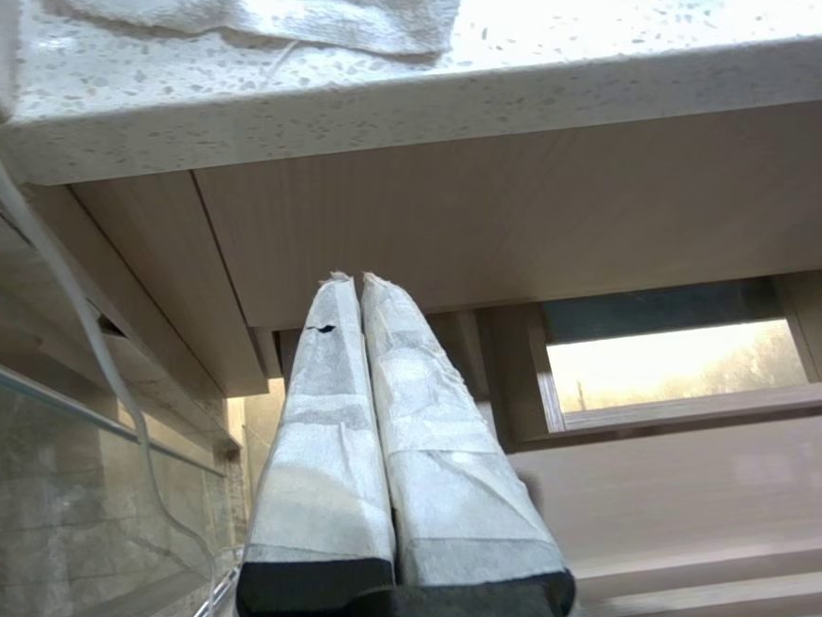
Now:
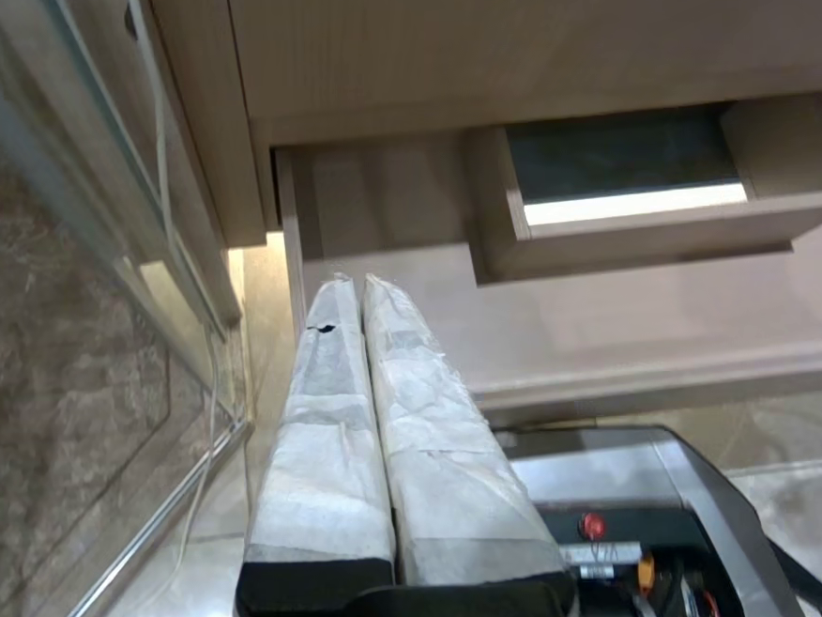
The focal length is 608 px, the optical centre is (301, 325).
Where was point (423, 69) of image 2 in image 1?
[455, 287]
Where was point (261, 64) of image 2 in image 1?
[266, 295]
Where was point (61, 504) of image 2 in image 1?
out of view
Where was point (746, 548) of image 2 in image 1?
out of view
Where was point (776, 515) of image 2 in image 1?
out of view
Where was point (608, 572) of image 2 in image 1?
out of view
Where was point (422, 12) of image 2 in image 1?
[459, 255]
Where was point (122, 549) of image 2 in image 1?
out of view
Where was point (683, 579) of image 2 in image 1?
out of view
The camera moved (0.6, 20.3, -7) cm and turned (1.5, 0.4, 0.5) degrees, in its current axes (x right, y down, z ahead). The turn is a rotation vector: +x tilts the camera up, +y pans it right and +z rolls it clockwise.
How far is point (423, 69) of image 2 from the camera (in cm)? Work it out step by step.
Match in image 1: (455, 287)
Lens distortion: small
Corrected for the turn = (455, 287) rotated by (-1.5, -0.4, -0.5) degrees = (450, 302)
Shift in y = 302 - 69 = 233 px
Pixels from centre = 302 - 325 = -23 px
Depth = (focal length * move down - pixels from centre * move ahead) / shift = (608 * 20.3 - (-23) * (-7)) / 233 = (12342.4 - 161) / 233 = 12181.4 / 233 = 52.3 cm
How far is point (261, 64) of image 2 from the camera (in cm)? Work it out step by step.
Match in image 1: (266, 295)
Lens distortion: small
Corrected for the turn = (266, 295) rotated by (-1.5, -0.4, -0.5) degrees = (262, 311)
Shift in y = 311 - 64 = 247 px
Pixels from centre = 311 - 325 = -14 px
Depth = (focal length * move down - pixels from centre * move ahead) / shift = (608 * 20.3 - (-14) * (-7)) / 247 = (12342.4 - 98) / 247 = 12244.4 / 247 = 49.6 cm
